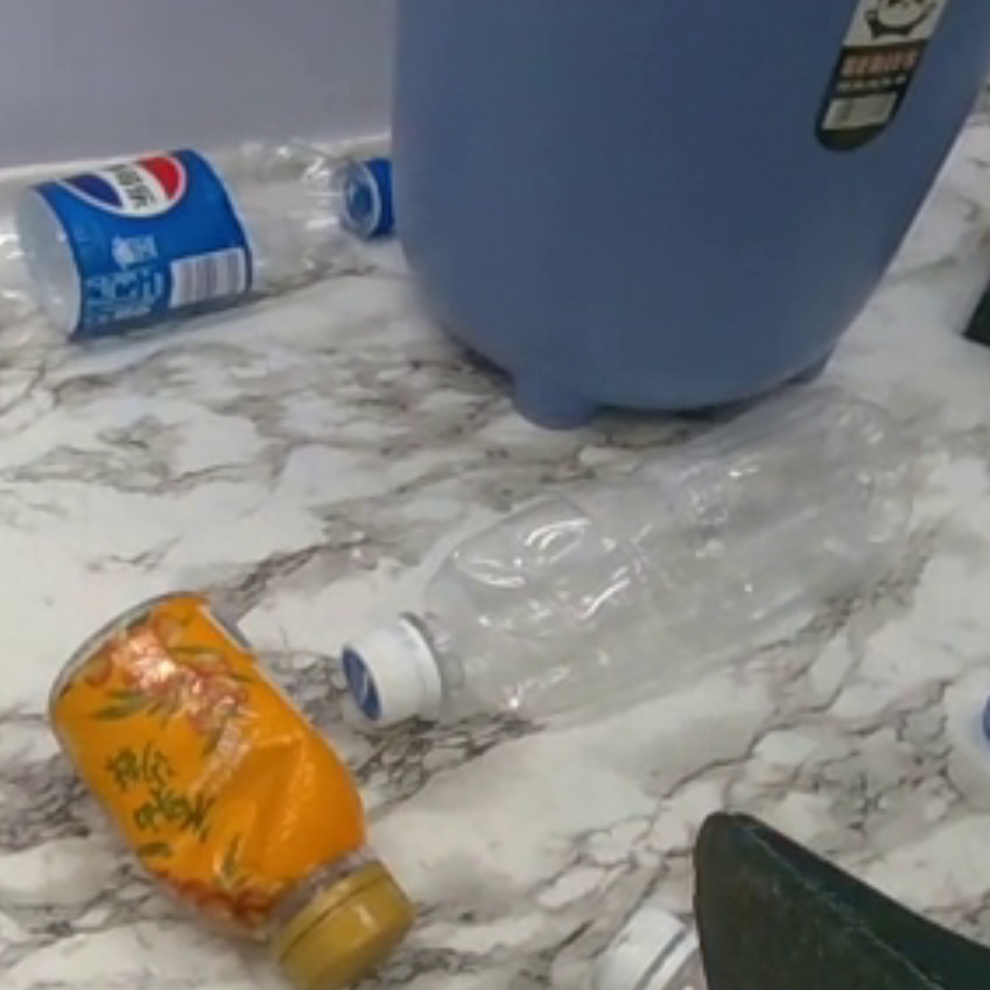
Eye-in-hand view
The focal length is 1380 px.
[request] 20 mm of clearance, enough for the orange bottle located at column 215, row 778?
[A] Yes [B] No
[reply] B
